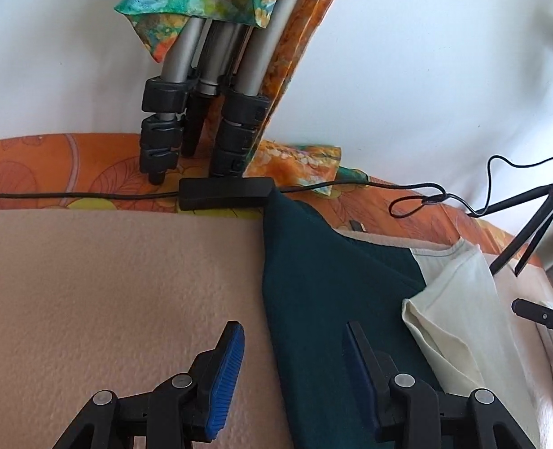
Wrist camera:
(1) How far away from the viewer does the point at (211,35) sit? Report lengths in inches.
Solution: Roughly 5 in.
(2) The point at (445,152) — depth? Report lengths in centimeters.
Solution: Roughly 28 cm.
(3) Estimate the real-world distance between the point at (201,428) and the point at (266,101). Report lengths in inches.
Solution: Roughly 7 in.
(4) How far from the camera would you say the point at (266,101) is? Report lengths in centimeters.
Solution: Roughly 16 cm.
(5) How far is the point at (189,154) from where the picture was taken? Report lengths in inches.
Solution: Roughly 8 in.
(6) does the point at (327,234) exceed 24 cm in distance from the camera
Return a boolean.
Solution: False
